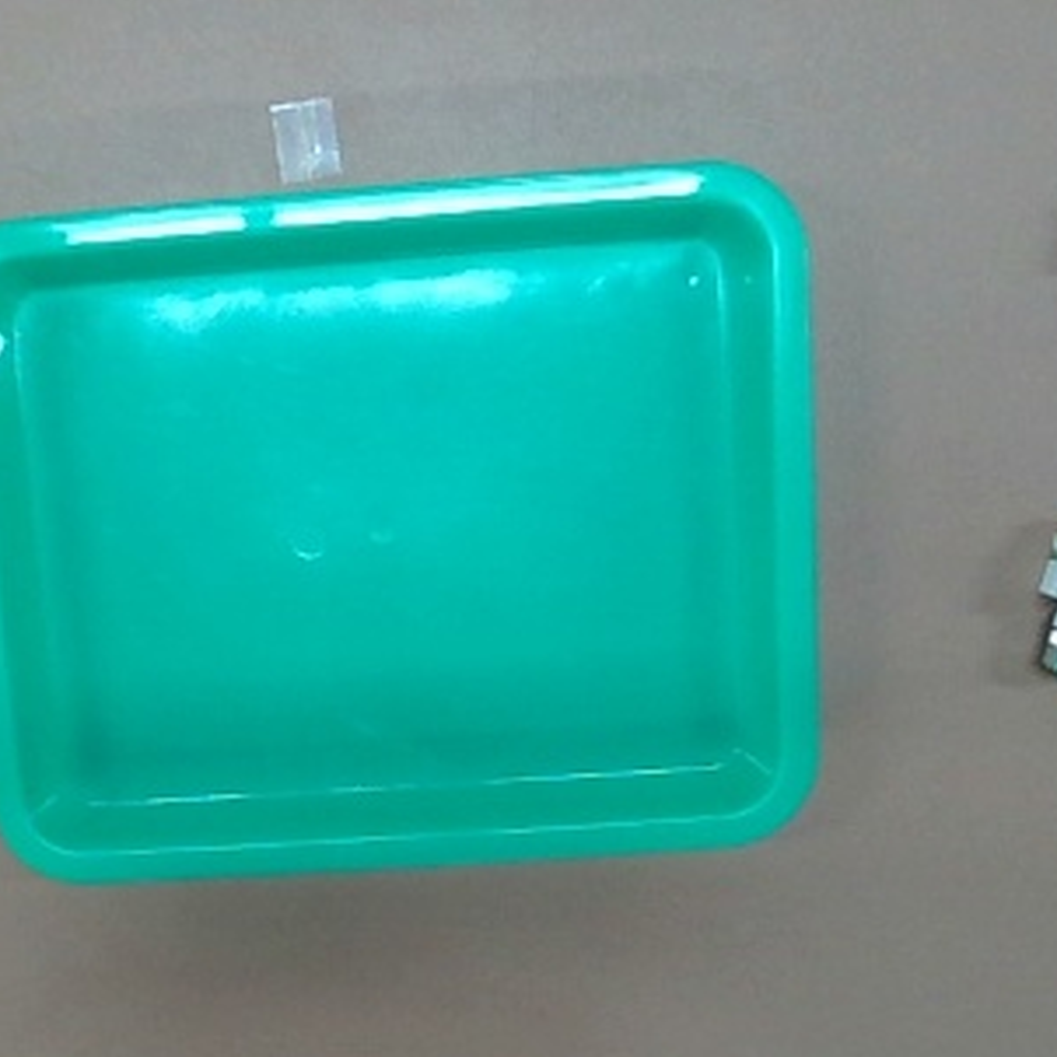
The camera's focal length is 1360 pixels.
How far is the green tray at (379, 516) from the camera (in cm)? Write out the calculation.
True size ≈ 26.6 cm
Edges: (364, 190), (403, 864)
Size in the image = √((403 − 364)² + (864 − 190)²) = 675 px
Depth = focal length × true size ÷ size in the image = 1360 × 26.6 ÷ 675 = 53.6 cm
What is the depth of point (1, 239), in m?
0.529
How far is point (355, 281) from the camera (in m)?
0.549
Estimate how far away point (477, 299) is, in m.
0.549
